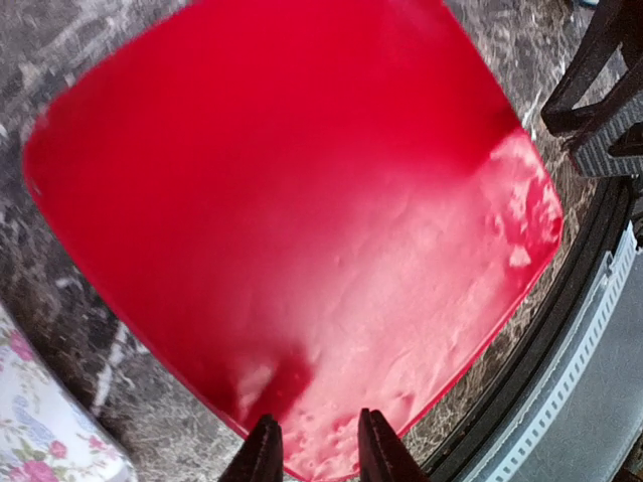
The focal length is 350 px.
1. From where the camera stands, is the spot at pixel (550,460) or the spot at pixel (50,397) closer? Format: JSON
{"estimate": "spot at pixel (50,397)"}
2. Now find how far the spot at pixel (550,460) is from the spot at pixel (117,387). [mm] Format: JSON
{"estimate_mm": 412}
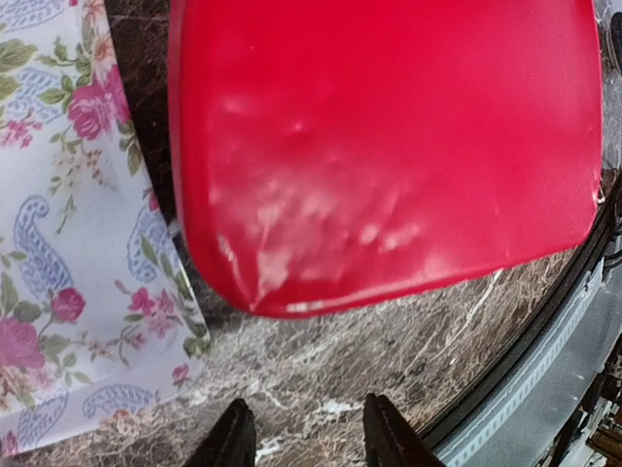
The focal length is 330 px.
3. Now find how far the spot at pixel (73,346) is from the spot at pixel (29,283). [mm] Format: JSON
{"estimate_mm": 28}
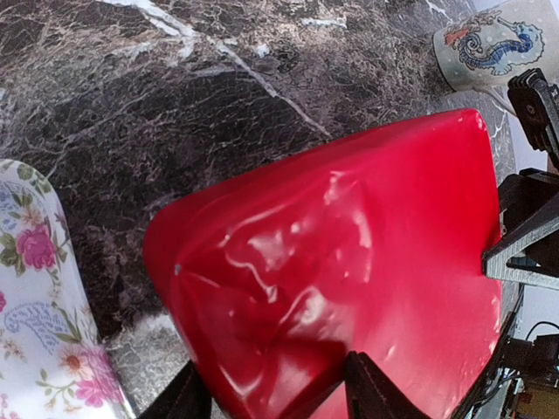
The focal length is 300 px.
4. Now find how far the spot at pixel (312,275) is from the spot at pixel (338,196). [mm] Format: JSON
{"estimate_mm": 24}
